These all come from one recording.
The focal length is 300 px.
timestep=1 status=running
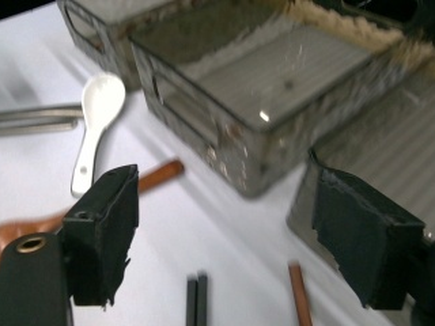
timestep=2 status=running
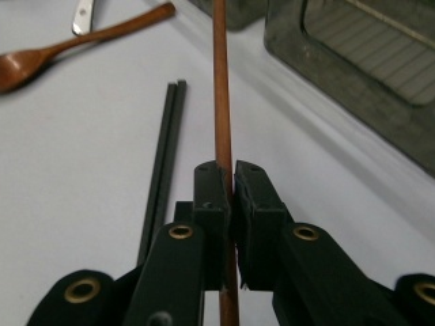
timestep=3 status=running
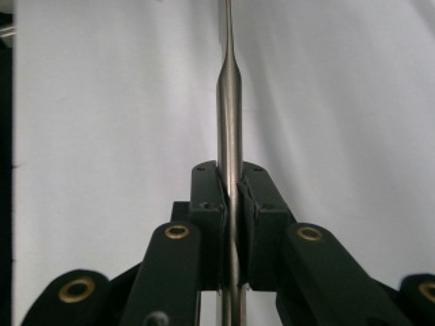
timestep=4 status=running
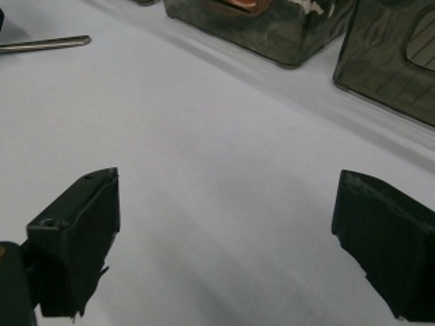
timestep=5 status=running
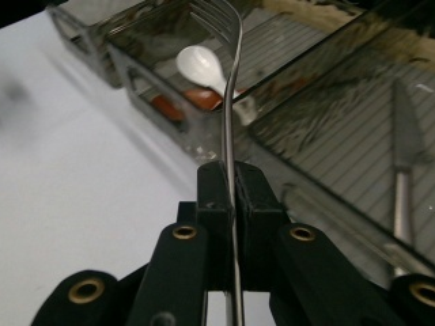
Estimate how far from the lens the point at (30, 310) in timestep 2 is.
14.2 centimeters

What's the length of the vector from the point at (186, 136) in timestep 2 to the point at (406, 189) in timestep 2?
12.7 centimeters

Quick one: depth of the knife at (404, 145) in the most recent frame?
25.3 centimeters

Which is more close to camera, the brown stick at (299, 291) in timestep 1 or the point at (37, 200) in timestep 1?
the brown stick at (299, 291) in timestep 1

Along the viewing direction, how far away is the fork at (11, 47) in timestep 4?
25.6 centimeters

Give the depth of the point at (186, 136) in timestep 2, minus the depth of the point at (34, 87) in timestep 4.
-3.2 centimeters

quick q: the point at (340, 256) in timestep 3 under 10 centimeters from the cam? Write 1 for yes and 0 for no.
1

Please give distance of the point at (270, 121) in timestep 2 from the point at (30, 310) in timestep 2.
17.0 centimeters

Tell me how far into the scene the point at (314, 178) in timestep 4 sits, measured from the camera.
15.8 centimeters

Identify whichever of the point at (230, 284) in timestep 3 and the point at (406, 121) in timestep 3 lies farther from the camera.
the point at (406, 121) in timestep 3

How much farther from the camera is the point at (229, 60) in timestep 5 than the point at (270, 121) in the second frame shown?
15.9 centimeters

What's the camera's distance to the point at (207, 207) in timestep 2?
7.5 centimeters

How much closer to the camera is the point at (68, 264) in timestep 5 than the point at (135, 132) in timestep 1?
6.2 centimeters

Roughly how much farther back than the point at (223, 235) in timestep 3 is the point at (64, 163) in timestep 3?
11.7 centimeters

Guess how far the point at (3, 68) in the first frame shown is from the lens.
35.2 centimeters

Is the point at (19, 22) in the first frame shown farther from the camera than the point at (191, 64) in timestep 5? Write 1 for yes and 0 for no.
1

